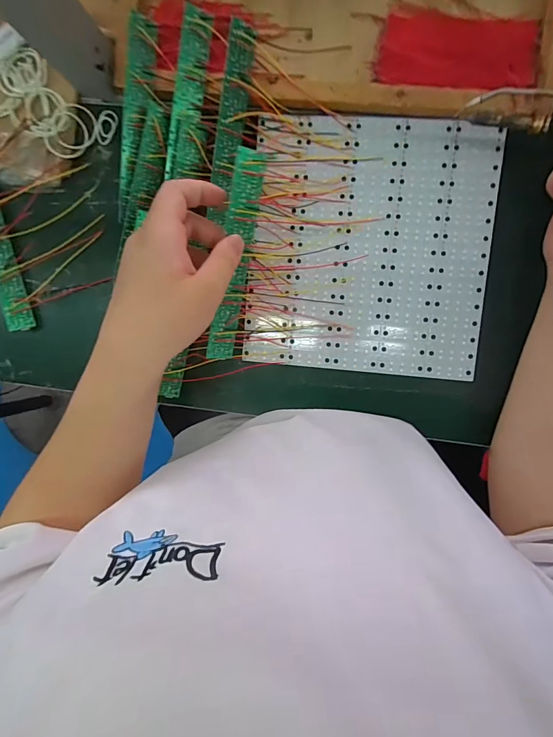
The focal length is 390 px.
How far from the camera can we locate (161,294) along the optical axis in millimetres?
284

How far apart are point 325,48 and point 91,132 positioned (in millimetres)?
242

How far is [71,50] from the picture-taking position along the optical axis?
12.85 inches

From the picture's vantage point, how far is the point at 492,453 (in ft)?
1.22

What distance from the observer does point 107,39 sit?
35.3 centimetres

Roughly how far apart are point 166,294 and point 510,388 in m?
0.31

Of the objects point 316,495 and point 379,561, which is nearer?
point 379,561

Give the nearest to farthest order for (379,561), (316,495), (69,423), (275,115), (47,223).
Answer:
(379,561) < (316,495) < (69,423) < (275,115) < (47,223)

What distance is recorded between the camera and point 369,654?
19.1 centimetres

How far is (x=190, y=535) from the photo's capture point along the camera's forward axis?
0.25 metres

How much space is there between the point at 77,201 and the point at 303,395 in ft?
1.02

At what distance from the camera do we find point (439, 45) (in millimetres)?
337

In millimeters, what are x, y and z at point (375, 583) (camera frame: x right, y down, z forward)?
(57, 123, 224)

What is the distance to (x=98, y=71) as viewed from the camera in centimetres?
35.3

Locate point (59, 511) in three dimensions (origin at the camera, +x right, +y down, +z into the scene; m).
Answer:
(-0.184, 0.121, 0.338)

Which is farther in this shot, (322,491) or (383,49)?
(383,49)

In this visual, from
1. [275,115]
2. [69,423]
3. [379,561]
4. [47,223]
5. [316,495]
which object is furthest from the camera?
[47,223]

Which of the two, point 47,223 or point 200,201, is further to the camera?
point 47,223

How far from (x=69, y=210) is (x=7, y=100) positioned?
4.63 inches

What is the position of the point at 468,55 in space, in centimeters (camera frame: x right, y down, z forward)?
(16.8, -27.3, 33.4)

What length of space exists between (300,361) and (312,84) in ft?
0.83

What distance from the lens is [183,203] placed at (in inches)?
11.50
